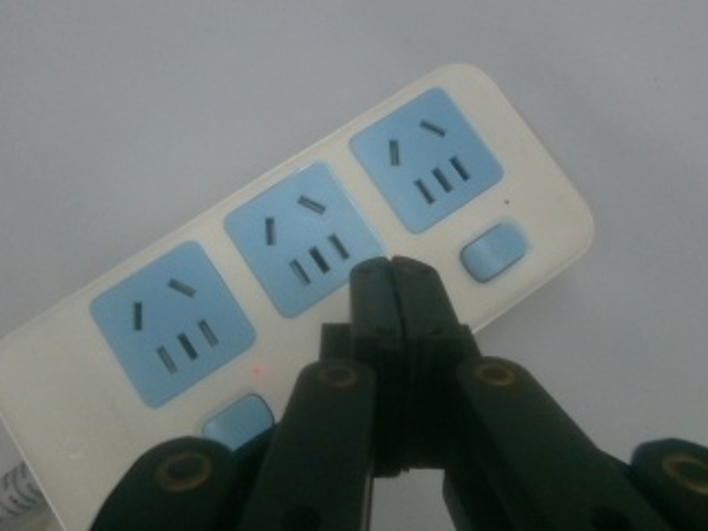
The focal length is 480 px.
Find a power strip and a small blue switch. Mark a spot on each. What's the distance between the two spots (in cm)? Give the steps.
Power strip: pixel (162, 359), depth ~ 12.8 cm
Small blue switch: pixel (494, 251), depth ~ 13.5 cm
Difference in the image plane ~ 9.5 cm
Depth difference = 13.5 - 12.8 = 0.7 cm
Straight-line distance = sqrt(difference in the image plane**2 + depth difference**2) = sqrt(9.5**2 + 0.7**2) = 9.5 cm
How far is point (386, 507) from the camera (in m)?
0.152
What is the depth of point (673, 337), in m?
0.165
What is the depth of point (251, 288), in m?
0.131
